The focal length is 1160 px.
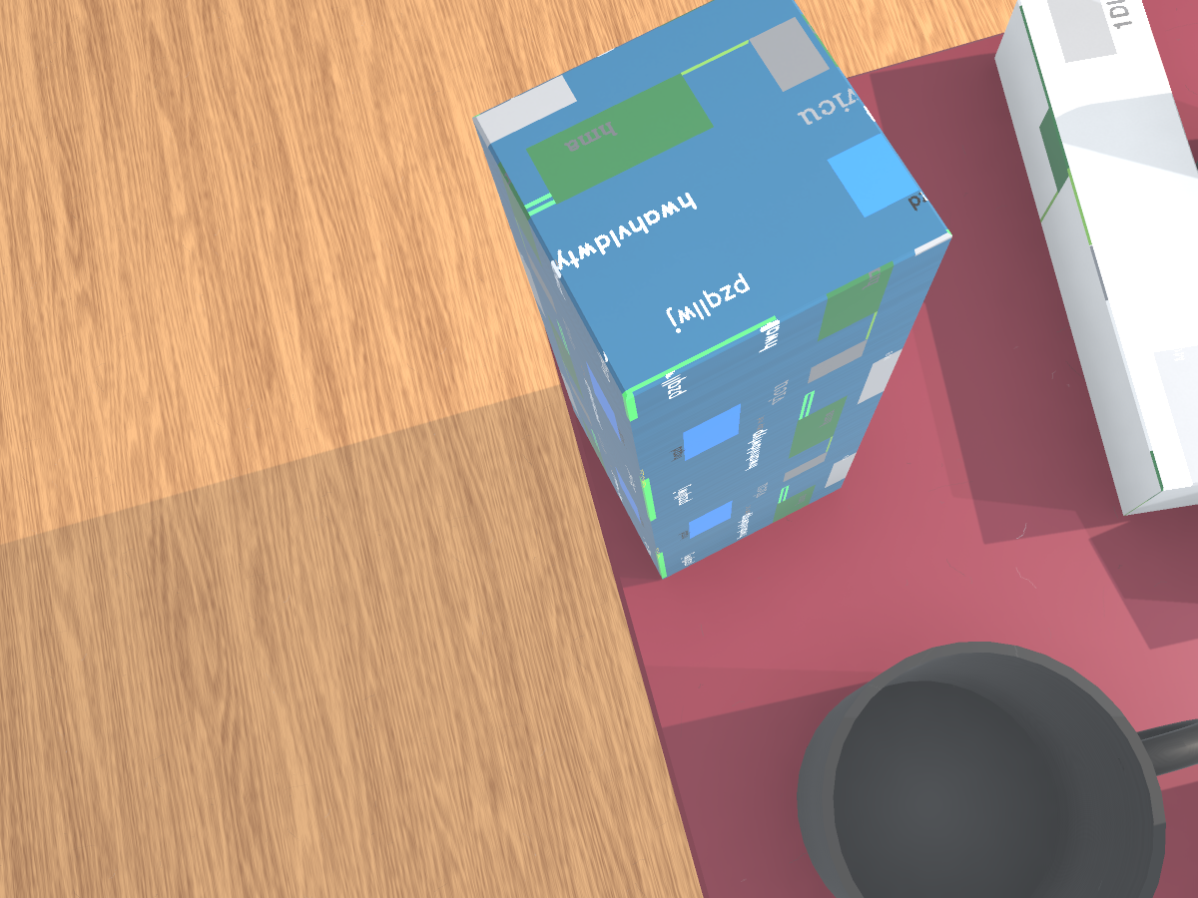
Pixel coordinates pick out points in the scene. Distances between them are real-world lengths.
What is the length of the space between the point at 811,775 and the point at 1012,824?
0.084 meters

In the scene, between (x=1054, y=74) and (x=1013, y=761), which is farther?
(x=1054, y=74)

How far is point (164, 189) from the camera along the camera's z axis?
4.508ft

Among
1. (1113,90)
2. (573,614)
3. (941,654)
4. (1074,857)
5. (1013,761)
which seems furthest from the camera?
(573,614)

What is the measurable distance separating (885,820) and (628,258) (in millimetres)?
239

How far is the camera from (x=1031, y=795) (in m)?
0.385

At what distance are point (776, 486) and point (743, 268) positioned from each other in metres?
0.146

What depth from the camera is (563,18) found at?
1392 mm

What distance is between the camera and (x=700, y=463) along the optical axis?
0.297m

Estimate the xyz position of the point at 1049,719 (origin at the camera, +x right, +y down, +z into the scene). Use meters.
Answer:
(0.139, 0.083, 0.358)

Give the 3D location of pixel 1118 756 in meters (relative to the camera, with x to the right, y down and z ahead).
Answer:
(0.142, 0.084, 0.319)

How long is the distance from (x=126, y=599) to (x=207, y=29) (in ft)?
2.312

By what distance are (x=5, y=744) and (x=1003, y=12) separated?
1.357 meters

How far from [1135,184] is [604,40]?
1.063 m

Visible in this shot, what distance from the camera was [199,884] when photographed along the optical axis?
45.14 inches

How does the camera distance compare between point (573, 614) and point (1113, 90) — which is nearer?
point (1113, 90)

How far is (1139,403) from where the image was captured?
385 millimetres

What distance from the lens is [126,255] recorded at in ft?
4.440

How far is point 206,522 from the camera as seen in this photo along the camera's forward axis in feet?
4.109

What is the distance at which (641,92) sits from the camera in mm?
246

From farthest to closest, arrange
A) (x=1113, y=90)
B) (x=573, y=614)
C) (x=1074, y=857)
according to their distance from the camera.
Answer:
(x=573, y=614) > (x=1113, y=90) > (x=1074, y=857)

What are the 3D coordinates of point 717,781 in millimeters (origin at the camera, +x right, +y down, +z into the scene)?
(41, 114, 399)

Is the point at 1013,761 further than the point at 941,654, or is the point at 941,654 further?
the point at 1013,761
